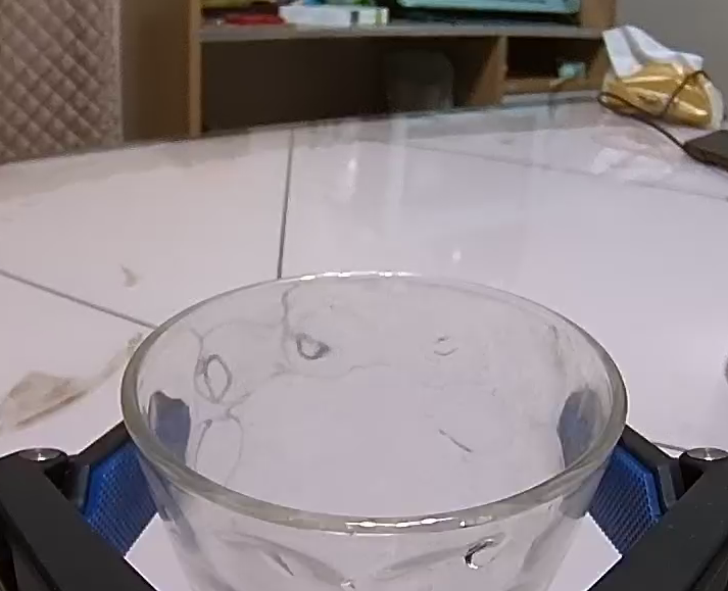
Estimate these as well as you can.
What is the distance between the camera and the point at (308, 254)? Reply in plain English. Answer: About 42.1 cm.
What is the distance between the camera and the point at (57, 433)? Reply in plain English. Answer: About 25.7 cm.
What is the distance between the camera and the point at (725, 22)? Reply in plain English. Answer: About 121.0 cm.
